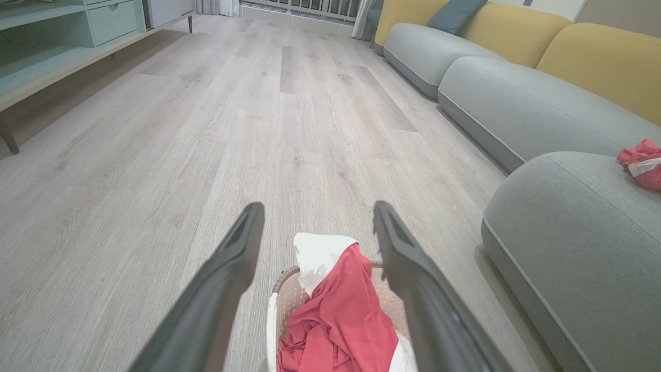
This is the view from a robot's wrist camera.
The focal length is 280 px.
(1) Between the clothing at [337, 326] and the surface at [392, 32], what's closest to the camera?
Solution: The clothing at [337, 326].
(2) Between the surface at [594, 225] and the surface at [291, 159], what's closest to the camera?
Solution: The surface at [594, 225].
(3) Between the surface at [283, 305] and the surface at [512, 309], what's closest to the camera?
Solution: The surface at [283, 305].
